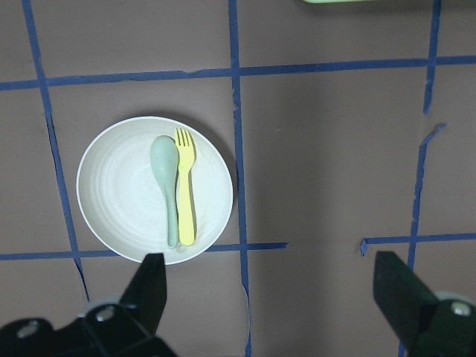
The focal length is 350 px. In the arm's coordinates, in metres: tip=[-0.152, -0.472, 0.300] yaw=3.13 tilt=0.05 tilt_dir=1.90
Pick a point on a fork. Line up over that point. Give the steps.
Fork: pixel (184, 143)
Spot straight below the gripper: (253, 147)
Error right in the image ≈ -0.088 m
Error up in the image ≈ 0.009 m
Image right, in the arm's axes = (cos(yaw), sin(yaw)) = (cos(3.13), sin(3.13)) = (-1.000, 0.012)
Image up, in the arm's axes = (-sin(yaw), cos(yaw)) = (-0.012, -1.000)
Move = error right × image right + error up × image up = -0.088 × (-1.000, 0.012) + 0.009 × (-0.012, -1.000) = (0.088, -0.010) m
Goal = tip + move = (-0.152, -0.472) + (0.088, -0.010) = (-0.064, -0.482) m
Length of the move = √(0.088² + (-0.010)²) = 0.089 m
Lined up already (within 0.02 m)? 0.089 ≥ 0.02, so no
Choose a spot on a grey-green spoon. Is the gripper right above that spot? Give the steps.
Grey-green spoon: pixel (164, 155)
Spot straight below the gripper: (253, 147)
Error right in the image ≈ -0.113 m
Error up in the image ≈ -0.005 m
Image right, in the arm's axes = (cos(yaw), sin(yaw)) = (cos(3.13), sin(3.13)) = (-1.000, 0.012)
Image up, in the arm's axes = (-sin(yaw), cos(yaw)) = (-0.012, -1.000)
Move = error right × image right + error up × image up = -0.113 × (-1.000, 0.012) + (-0.005) × (-0.012, -1.000) = (0.113, 0.004) m
Goal = tip + move = (-0.152, -0.472) + (0.113, 0.004) = (-0.039, -0.468) m
Length of the move = √(0.113² + 0.004²) = 0.113 m
Lined up (within 0.02 m)? 0.113 ≥ 0.02, so no
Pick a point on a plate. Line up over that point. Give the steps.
Plate: pixel (121, 201)
Spot straight below the gripper: (253, 147)
Error right in the image ≈ -0.181 m
Error up in the image ≈ -0.071 m
Image right, in the arm's axes = (cos(yaw), sin(yaw)) = (cos(3.13), sin(3.13)) = (-1.000, 0.012)
Image up, in the arm's axes = (-sin(yaw), cos(yaw)) = (-0.012, -1.000)
Move = error right × image right + error up × image up = -0.181 × (-1.000, 0.012) + (-0.071) × (-0.012, -1.000) = (0.182, 0.069) m
Goal = tip + move = (-0.152, -0.472) + (0.182, 0.069) = (0.030, -0.403) m
Length of the move = √(0.182² + 0.069²) = 0.195 m
Lined up already (within 0.02 m)? 0.195 ≥ 0.02, so no
